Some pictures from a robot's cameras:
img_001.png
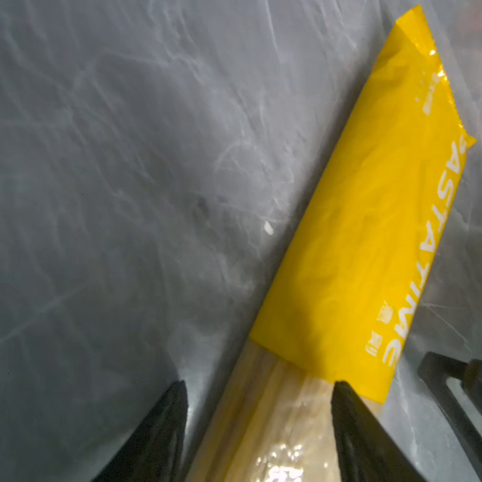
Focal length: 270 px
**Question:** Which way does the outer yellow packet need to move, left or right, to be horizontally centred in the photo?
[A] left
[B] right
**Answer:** [A]

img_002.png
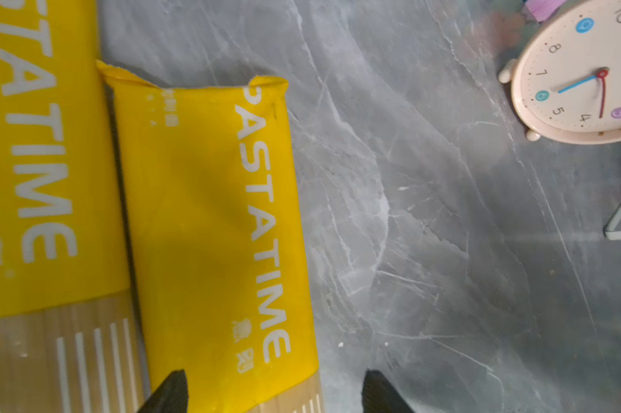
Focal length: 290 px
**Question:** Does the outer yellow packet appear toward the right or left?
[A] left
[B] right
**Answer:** [A]

